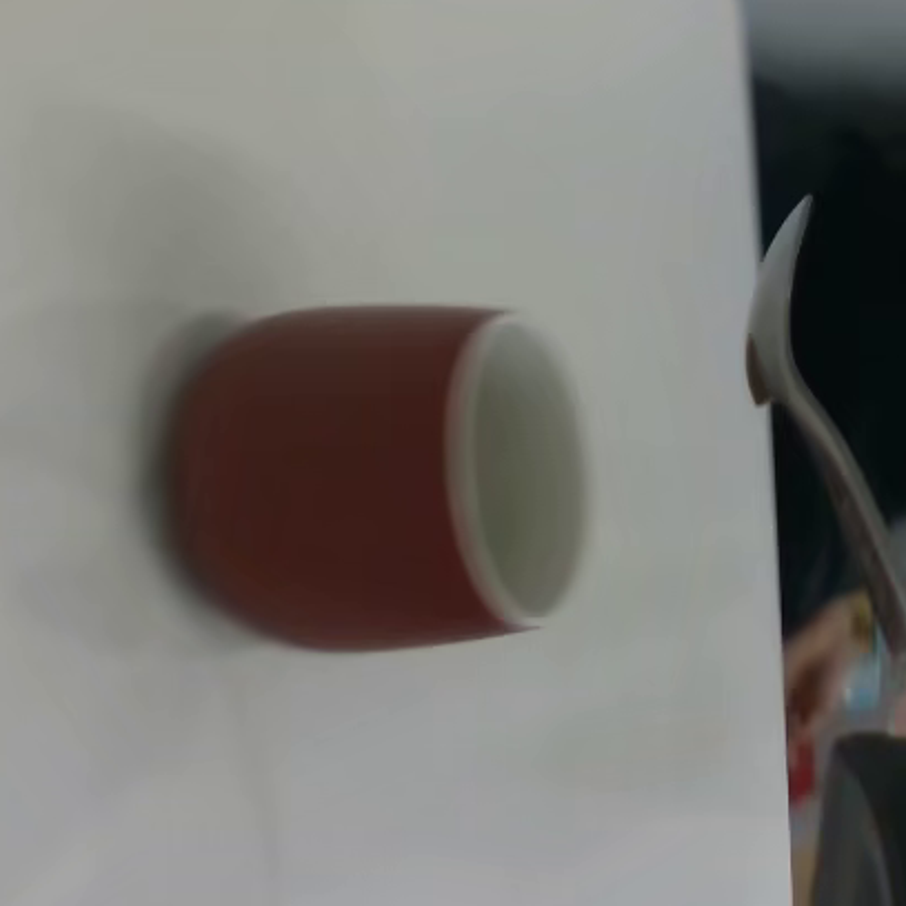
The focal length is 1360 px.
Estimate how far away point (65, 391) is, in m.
0.323
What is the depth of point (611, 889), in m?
0.599
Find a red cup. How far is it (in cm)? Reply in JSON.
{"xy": [376, 478], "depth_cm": 31.2}
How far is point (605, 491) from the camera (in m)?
0.613
